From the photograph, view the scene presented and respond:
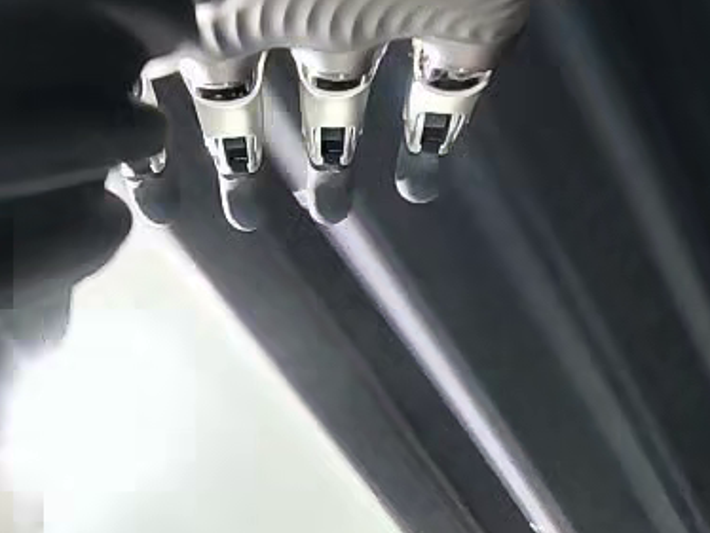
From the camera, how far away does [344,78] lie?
0.397 ft

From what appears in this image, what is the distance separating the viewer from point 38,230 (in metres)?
0.054

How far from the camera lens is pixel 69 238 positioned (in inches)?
2.22

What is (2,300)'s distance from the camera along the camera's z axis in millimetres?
52

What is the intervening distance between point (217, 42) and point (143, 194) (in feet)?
0.413

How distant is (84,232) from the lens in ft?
0.189

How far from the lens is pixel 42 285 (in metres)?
0.054

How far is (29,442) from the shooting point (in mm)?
64

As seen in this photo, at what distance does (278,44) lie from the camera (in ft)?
0.249

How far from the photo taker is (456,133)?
139 mm

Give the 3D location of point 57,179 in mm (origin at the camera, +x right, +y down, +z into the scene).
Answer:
(-27, -8, 53)

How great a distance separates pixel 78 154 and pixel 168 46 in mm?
15

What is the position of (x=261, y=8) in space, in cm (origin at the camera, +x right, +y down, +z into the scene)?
(-1.1, -2.8, 6.8)

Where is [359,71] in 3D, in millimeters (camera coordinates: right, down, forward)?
(0, -38, 120)
